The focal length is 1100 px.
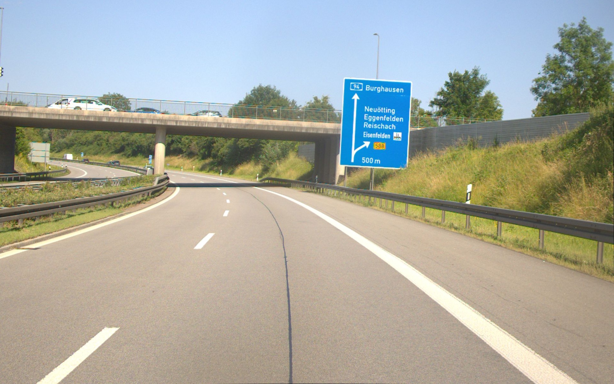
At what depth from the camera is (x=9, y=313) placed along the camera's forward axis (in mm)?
12108

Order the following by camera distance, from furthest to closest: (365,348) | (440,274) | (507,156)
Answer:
(507,156)
(440,274)
(365,348)

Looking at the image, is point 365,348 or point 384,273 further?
point 384,273

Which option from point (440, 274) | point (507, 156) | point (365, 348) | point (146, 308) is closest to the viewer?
point (365, 348)

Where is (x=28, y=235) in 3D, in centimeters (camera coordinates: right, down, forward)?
(-599, 101, 2380)

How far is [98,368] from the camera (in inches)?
344

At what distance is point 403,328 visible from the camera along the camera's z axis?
10.8m

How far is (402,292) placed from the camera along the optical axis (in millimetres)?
14079

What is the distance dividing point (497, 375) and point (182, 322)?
13.1 feet

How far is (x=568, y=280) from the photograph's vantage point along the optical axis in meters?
15.6

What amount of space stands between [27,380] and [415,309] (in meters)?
5.26

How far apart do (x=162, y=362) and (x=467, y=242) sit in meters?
15.5

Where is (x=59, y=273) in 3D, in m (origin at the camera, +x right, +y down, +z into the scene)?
(-3.78, 1.31, 16.88)

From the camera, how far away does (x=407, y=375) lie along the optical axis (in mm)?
8342

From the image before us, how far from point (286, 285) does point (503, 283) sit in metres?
2.97

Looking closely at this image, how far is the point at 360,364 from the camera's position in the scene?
344 inches

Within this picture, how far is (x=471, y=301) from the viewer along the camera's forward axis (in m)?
13.1

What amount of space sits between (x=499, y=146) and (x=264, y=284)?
44540mm

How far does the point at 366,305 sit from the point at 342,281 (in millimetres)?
2874

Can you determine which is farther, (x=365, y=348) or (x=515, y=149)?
(x=515, y=149)

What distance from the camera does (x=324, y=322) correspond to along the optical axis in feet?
36.8

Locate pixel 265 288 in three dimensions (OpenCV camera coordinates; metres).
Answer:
(-0.53, 1.32, 14.53)

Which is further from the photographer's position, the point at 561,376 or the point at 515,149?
the point at 515,149
